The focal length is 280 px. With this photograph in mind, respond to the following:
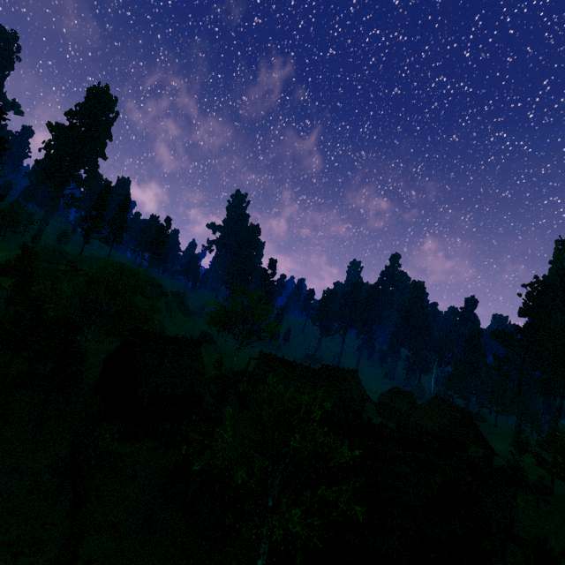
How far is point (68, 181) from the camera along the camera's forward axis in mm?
70625

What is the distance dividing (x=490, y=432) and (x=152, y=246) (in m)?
93.0

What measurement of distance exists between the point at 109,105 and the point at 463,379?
117m

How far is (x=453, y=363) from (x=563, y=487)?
1463 inches

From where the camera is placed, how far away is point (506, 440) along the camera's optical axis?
60500 mm

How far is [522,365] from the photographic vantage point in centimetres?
6256

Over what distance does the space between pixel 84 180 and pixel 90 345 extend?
165 feet

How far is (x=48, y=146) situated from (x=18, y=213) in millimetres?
25057

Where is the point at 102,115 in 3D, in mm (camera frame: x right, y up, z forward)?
(-45629, 42489, 71750)

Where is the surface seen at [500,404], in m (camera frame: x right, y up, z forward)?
(53.15, -29.86, 69.00)

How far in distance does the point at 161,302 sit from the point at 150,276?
22.5 feet

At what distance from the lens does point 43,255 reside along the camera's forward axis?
163 ft

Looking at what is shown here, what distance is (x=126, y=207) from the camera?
6888cm

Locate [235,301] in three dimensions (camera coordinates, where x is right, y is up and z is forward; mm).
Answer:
(-7994, -3212, 47812)

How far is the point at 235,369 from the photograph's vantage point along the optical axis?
5741 centimetres

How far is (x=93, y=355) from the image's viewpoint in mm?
41562

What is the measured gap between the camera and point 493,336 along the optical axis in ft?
219

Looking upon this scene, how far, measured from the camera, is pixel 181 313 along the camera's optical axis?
7856 cm
